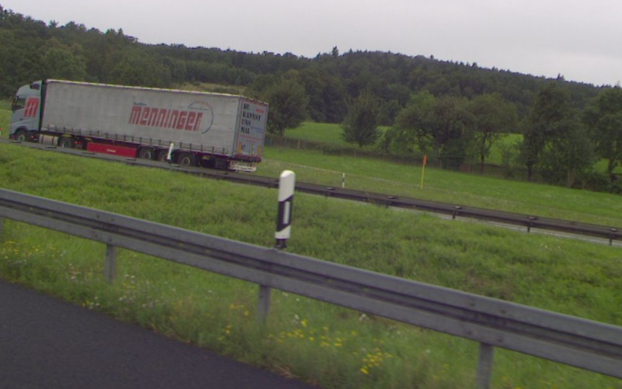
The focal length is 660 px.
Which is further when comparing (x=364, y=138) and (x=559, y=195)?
(x=364, y=138)

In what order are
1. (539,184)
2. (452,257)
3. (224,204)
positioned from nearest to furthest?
(452,257)
(224,204)
(539,184)

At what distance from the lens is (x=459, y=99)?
228 feet

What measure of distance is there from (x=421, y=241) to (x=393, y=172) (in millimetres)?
44961

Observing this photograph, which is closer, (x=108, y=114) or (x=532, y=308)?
(x=532, y=308)

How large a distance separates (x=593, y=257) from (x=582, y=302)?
223cm

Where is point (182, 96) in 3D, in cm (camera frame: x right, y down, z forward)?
(-659, -489, 3426)

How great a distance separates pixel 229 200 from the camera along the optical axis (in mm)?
12300

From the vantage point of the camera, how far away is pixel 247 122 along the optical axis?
106ft

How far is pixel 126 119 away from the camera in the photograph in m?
36.0

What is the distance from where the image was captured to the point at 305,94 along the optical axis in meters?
69.3

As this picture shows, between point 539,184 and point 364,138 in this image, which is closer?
point 539,184

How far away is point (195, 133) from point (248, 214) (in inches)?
906

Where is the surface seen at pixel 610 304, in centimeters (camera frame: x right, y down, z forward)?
(357, 126, 766)

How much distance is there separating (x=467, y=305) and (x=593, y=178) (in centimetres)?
6048

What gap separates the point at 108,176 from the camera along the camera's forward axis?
14.7 m

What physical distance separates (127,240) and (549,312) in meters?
4.83

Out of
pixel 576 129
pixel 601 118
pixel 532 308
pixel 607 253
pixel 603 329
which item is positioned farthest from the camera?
pixel 601 118

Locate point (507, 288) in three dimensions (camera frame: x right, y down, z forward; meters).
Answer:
(2.62, 1.20, 8.61)

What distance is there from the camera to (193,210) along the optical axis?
37.9 ft

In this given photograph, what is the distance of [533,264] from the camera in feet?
31.2

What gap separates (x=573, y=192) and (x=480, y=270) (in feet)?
156

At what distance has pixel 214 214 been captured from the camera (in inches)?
443
